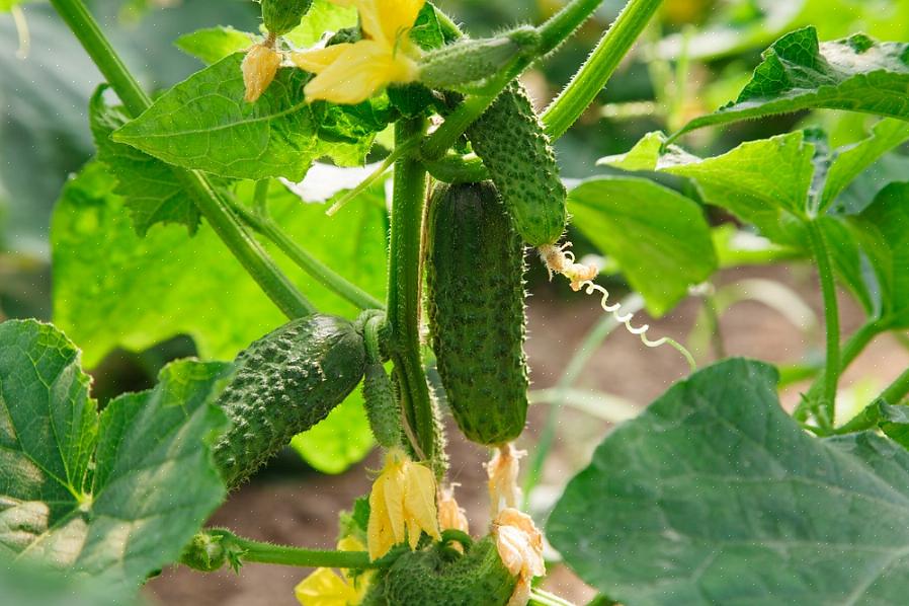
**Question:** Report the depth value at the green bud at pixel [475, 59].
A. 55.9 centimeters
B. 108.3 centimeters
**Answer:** A

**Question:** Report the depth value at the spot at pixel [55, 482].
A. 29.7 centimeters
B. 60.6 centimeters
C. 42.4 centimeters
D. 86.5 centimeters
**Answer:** B

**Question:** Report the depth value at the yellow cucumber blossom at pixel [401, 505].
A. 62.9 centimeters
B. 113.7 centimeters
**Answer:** A

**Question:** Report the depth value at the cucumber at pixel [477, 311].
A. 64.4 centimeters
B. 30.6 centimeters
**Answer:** A

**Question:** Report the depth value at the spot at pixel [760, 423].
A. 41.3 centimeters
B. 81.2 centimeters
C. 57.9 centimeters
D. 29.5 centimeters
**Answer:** C

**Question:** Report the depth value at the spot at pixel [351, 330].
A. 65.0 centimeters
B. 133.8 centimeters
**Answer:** A

